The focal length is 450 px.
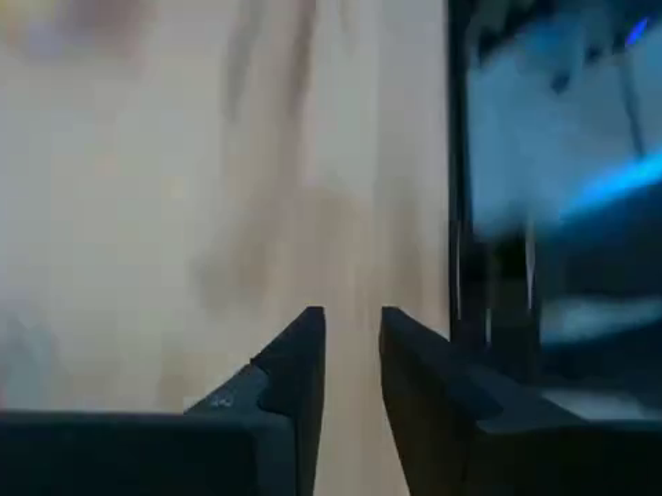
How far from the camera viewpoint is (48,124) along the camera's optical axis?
0.515 ft

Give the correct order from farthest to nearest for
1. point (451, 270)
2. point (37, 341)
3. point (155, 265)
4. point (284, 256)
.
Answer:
1. point (451, 270)
2. point (284, 256)
3. point (155, 265)
4. point (37, 341)

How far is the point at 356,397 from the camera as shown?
0.642ft

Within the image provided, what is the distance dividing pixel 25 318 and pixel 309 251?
0.112 metres

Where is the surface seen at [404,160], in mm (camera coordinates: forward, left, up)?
(246, -39, 47)

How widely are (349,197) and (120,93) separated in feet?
0.365

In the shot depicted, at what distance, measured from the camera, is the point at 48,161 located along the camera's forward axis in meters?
0.154

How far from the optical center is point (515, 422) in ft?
0.187

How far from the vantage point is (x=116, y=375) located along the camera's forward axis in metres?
0.149

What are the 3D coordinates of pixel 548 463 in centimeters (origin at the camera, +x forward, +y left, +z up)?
(4.1, -1.9, -1.9)

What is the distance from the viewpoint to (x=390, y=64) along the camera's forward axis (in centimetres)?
25.8

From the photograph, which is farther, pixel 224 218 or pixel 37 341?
pixel 224 218

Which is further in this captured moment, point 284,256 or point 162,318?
point 284,256

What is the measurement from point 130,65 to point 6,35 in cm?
4.4

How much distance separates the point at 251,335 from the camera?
17.8 centimetres

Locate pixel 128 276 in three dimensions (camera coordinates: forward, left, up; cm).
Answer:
(15.9, 7.5, -1.0)

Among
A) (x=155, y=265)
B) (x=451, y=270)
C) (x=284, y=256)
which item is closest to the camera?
(x=155, y=265)

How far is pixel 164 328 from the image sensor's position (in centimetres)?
16.1

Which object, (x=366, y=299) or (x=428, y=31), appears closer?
(x=366, y=299)

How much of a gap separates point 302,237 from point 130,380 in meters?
0.092

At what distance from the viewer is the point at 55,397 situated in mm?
139

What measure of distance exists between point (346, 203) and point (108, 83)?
116 mm

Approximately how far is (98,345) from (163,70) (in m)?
0.116
